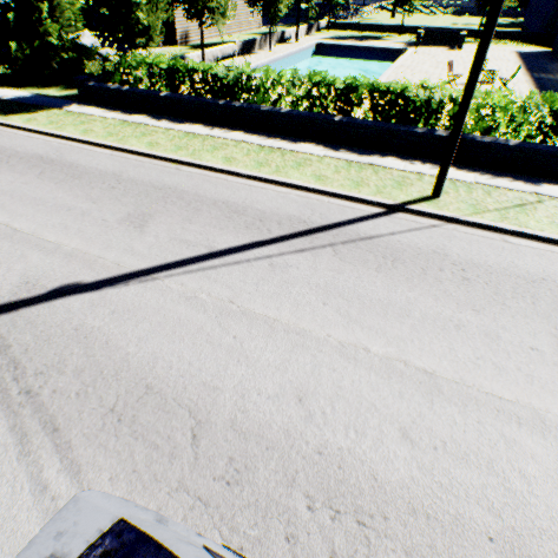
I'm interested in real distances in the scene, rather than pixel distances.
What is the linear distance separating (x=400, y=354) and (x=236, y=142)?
338 inches

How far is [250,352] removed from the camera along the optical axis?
17.6 feet

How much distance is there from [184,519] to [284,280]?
3790 millimetres

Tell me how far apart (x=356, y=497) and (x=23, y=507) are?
3323 mm

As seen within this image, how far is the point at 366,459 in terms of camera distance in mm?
4336

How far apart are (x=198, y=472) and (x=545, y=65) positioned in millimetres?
31015

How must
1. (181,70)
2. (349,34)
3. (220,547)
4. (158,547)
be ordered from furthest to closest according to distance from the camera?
1. (349,34)
2. (181,70)
3. (220,547)
4. (158,547)

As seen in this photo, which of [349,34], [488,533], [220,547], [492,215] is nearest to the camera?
[220,547]

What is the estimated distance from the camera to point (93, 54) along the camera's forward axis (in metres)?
18.2

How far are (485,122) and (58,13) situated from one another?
19.1 metres

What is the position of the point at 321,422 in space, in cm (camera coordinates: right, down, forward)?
(48, 168, 462)

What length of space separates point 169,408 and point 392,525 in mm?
2655

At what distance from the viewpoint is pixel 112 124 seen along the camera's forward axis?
1244 cm

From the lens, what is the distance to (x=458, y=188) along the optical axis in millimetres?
9500

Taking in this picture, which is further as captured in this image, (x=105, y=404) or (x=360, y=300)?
(x=360, y=300)

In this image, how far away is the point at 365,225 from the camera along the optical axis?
8142mm

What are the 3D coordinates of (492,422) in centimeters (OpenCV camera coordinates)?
(251, 169, 477)

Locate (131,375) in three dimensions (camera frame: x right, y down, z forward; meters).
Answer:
(-1.95, 1.26, 4.95)

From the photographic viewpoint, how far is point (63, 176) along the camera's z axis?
9407 millimetres

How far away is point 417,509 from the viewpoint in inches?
158

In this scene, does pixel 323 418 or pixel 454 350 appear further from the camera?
pixel 454 350

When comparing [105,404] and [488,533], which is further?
[105,404]

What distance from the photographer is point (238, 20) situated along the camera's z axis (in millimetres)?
33597
